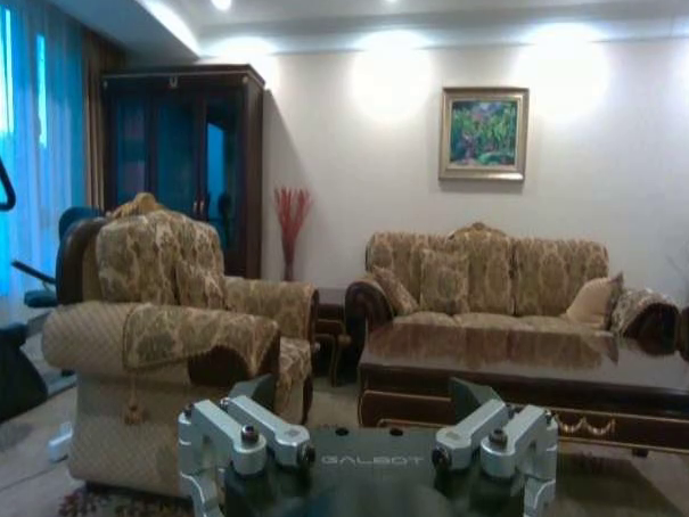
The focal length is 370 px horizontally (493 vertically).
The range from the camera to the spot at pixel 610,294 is 2.69 metres.
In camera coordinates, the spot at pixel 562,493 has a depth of 1.78 metres.
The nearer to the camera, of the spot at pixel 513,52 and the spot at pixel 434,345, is the spot at pixel 434,345.
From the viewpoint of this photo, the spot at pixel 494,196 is 3.50 metres away.
